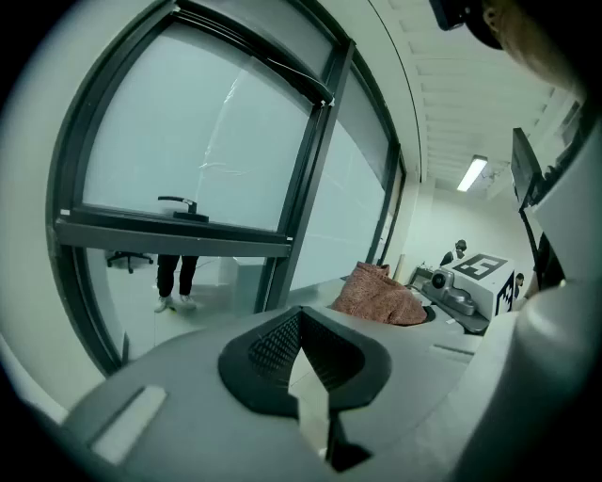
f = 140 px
> Estimate depth: the surface at (263, 140). [meters] Format: JSON
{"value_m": 0.529}
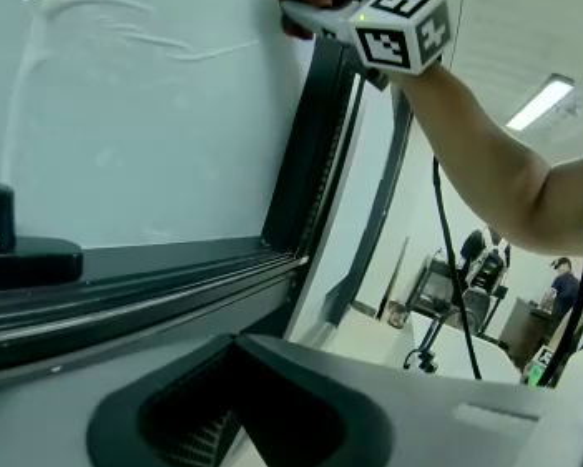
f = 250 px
> Estimate depth: the surface at (419, 276). [meters] Format: JSON
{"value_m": 3.021}
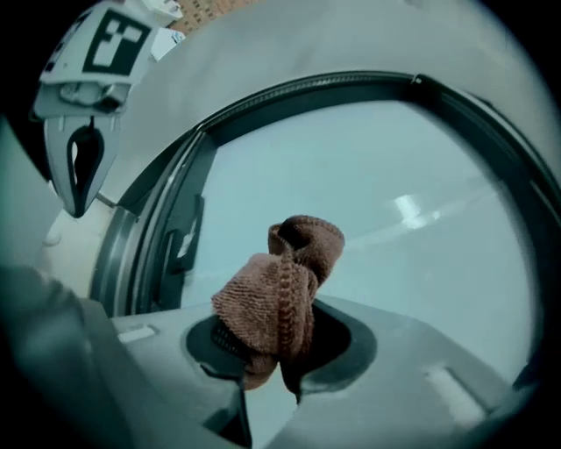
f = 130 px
> Estimate depth: the surface at (371, 302). [meters] Format: JSON
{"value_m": 0.113}
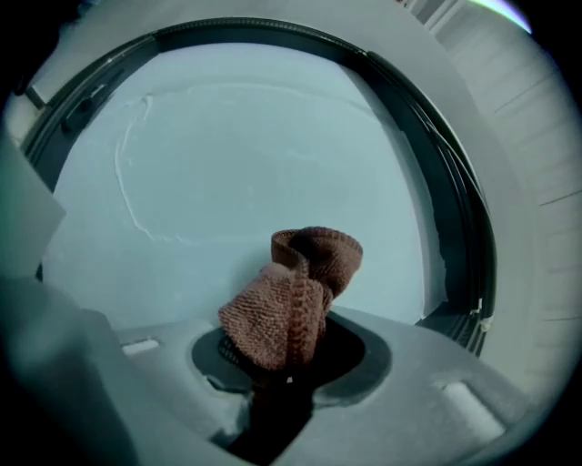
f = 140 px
> Estimate depth: the surface at (324, 231). [meters] Format: JSON
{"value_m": 0.079}
